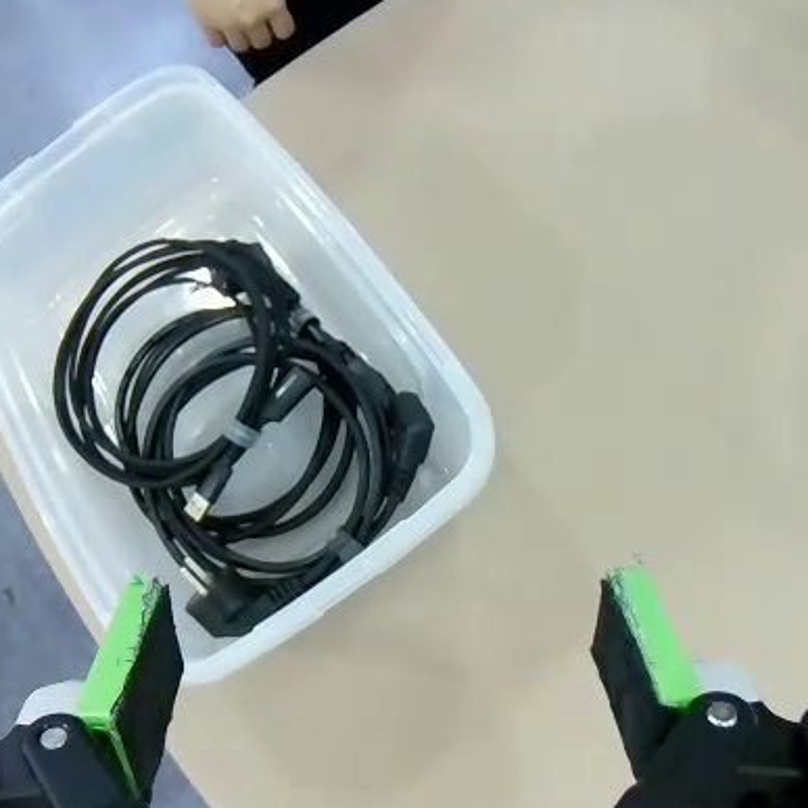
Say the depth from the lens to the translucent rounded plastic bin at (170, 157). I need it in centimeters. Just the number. 48.7
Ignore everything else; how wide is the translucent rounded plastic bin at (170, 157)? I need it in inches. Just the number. 8.4
